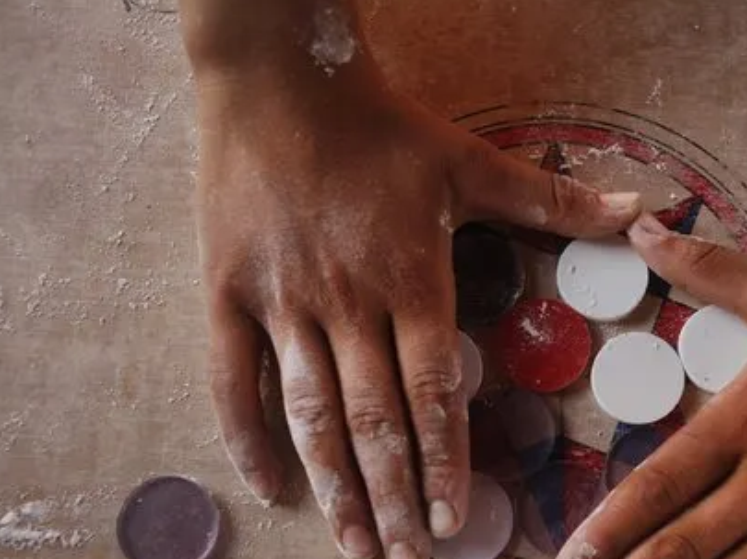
Operator: Straight-line distance, the carrom disc seen at (x=168, y=526) to the red carrom disc seen at (x=543, y=345), in cm? Format: JSON
Robot: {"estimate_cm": 14.2}
Operator: what is distance of the spot at (x=554, y=270) to the camera
Measure in cm. Format: JSON
Robot: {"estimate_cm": 56.2}
Operator: depth from camera for the red carrom disc seen at (x=543, y=345)
Measure in cm. Format: JSON
Robot: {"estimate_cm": 55.3}
Operator: Need depth of the spot at (x=235, y=163) from the camera. Measure in cm. Format: JSON
Robot: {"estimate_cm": 53.0}
Operator: Estimate the distance from the camera to the carrom disc seen at (x=168, y=526). Measure in cm. Format: JSON
Robot: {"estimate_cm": 53.7}
Operator: Give me the range from the camera to the white carrom disc seen at (x=480, y=528). Measure in cm. Format: JSON
Robot: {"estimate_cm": 53.5}
